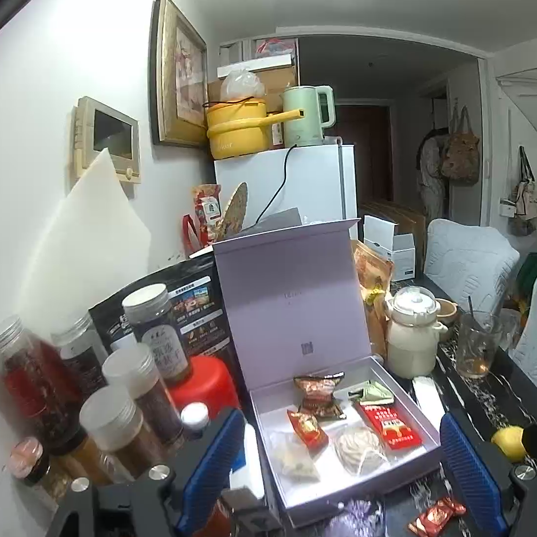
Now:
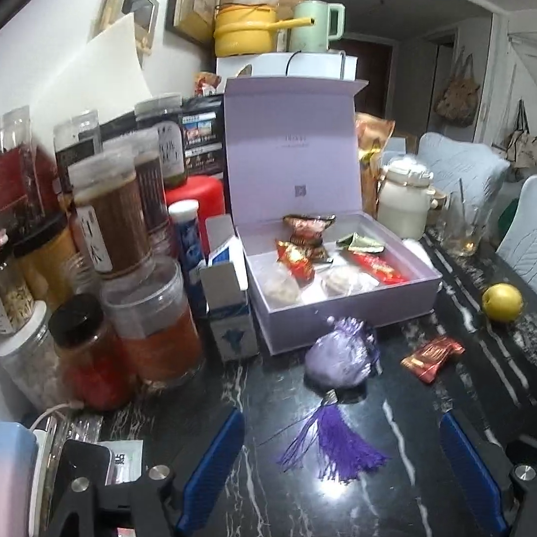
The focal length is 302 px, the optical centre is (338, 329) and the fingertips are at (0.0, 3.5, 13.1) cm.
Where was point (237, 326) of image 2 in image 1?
[260, 516]
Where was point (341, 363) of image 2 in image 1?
out of view
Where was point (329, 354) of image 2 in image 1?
out of view
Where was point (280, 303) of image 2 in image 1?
[297, 479]
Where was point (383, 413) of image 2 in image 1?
out of view
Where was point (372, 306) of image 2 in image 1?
[379, 483]
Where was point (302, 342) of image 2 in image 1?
[319, 515]
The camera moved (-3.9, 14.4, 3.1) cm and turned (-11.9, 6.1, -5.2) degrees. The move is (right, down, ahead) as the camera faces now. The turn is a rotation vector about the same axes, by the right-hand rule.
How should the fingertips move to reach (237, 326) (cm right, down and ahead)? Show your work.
Match in image 1: (260, 516)
Lens distortion: too large to triangulate
Depth by eye: about 28.4 cm
Right of the camera: about -9.9 cm
Down from the camera: about -0.3 cm
From the fingertips = (right, down, depth) - fingertips = (-9.9, -0.3, 28.4) - (0.0, 3.5, 13.1) = (-9.9, -3.8, 15.3) cm
Between the fingers? no
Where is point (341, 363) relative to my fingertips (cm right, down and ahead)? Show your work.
Match in image 1: out of view, so can't triangulate
Depth by eye: about 28.2 cm
Right of the camera = (x - centre x) * depth / focal length = (341 - 338) * 28.2 / 302 = 0.3 cm
Down from the camera = (y - centre y) * depth / focal length = (363 - 329) * 28.2 / 302 = 3.2 cm
From the fingertips = (right, down, depth) - fingertips = (0.3, 3.2, 28.2) - (0.0, 3.5, 13.1) = (0.3, -0.3, 15.1) cm
Between the fingers? no
